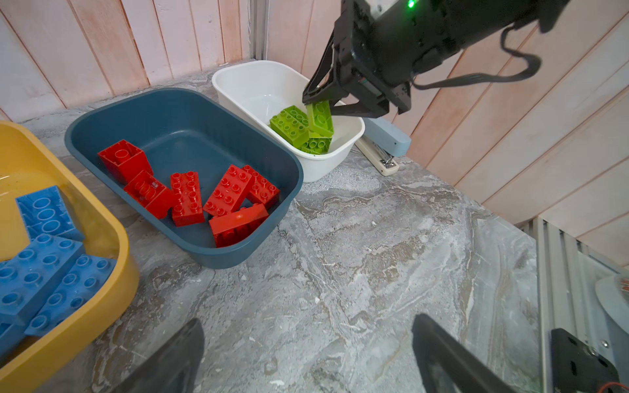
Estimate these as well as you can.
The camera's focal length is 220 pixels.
- estimated depth of the spot at (420, 123): 47.4 cm
- estimated depth of the spot at (526, 208): 43.6 cm
- estimated depth of the spot at (372, 71): 19.0 cm
- estimated depth of the spot at (382, 251): 30.8 cm
- estimated depth of the spot at (128, 190): 25.4 cm
- estimated depth of the spot at (440, 137): 46.4 cm
- the spot at (162, 324) distance from viewpoint: 20.9 cm
- distance from the spot at (372, 71) to the spot at (420, 123): 34.3 cm
